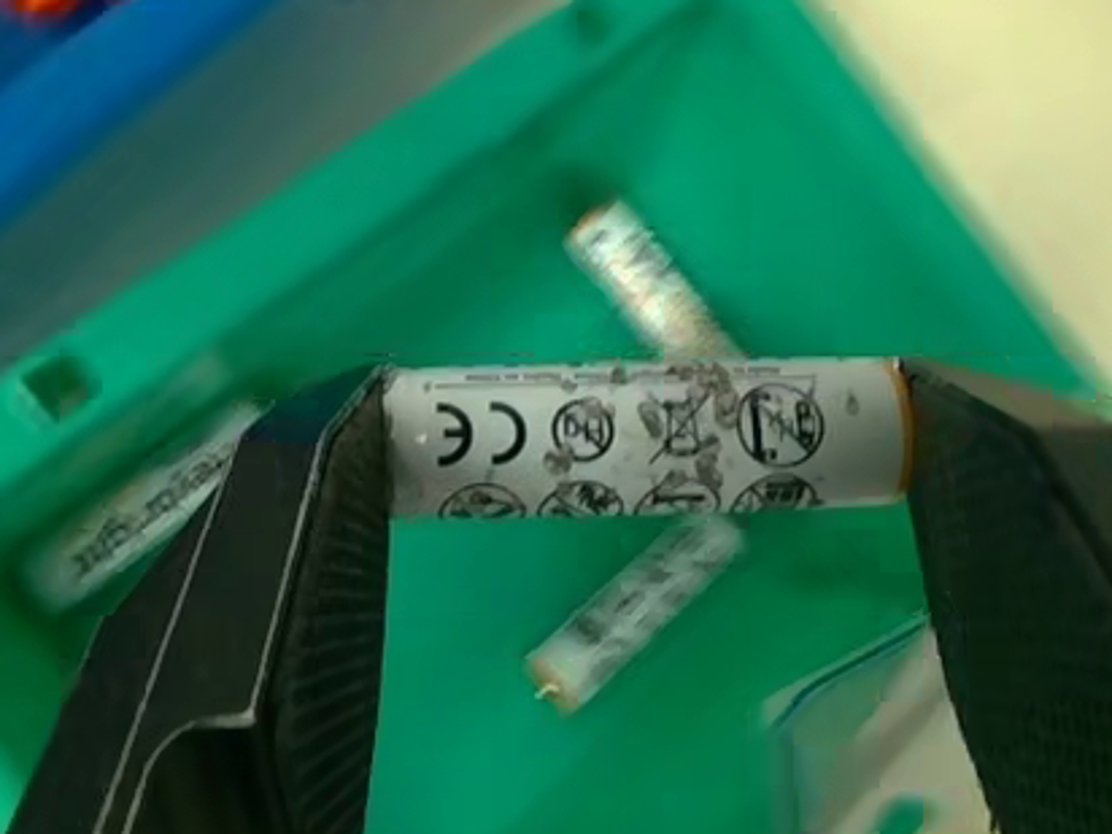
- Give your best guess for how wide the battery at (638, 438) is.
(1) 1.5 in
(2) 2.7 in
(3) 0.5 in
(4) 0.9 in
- 3
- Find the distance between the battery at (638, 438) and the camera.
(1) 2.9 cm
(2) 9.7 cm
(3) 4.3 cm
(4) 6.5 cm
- 2
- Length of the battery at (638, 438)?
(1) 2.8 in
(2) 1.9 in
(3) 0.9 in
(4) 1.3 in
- 2
